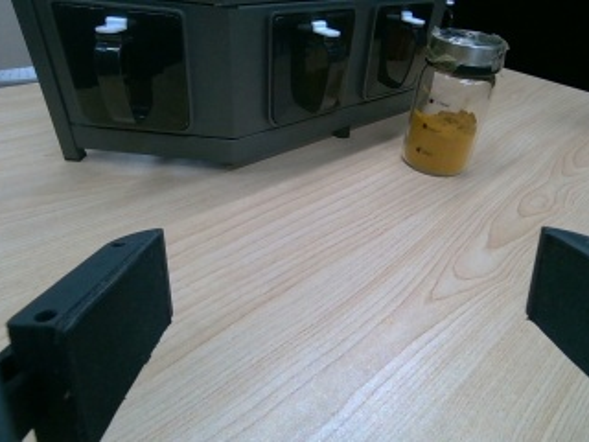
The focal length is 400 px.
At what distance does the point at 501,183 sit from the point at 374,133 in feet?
0.448

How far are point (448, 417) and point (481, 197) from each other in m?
0.205

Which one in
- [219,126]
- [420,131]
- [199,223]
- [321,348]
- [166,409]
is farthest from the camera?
[420,131]

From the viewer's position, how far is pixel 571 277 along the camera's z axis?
8.3 centimetres

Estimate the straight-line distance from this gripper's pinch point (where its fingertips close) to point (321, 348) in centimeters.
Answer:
9.4

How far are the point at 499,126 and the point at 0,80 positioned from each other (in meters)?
1.553

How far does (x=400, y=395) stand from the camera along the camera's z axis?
17.2 cm

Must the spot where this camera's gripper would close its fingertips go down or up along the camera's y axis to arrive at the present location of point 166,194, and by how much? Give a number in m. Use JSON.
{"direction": "up", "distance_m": 0.027}

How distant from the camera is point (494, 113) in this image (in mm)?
499

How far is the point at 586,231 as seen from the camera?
287 mm

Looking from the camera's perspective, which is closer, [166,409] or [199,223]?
[166,409]

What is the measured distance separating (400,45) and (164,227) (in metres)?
0.254

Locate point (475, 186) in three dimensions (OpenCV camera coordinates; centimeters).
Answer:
(15.4, -2.9, 33.5)

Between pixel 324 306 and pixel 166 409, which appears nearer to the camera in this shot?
pixel 166 409

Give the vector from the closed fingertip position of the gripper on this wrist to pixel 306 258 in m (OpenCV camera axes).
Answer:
(-0.005, 0.015, 0.131)

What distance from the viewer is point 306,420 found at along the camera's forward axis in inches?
6.32

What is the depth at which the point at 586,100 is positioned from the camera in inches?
22.76

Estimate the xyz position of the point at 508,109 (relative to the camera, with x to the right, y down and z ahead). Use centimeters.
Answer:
(28.2, -14.7, 51.7)

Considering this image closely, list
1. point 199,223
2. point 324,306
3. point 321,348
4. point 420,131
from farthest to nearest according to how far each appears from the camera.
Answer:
point 420,131
point 199,223
point 324,306
point 321,348

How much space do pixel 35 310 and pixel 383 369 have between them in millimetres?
154

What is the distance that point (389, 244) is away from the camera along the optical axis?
0.859 ft

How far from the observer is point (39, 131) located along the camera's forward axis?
0.373 metres

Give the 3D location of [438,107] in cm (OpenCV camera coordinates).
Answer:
(11.5, -9.0, 31.5)

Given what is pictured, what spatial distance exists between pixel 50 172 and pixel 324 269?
0.231m

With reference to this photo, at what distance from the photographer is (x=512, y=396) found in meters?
0.173

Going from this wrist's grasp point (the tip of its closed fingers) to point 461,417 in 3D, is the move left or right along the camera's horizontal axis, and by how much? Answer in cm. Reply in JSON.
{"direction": "right", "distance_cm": 5.7}

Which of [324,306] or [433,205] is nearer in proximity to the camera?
[324,306]
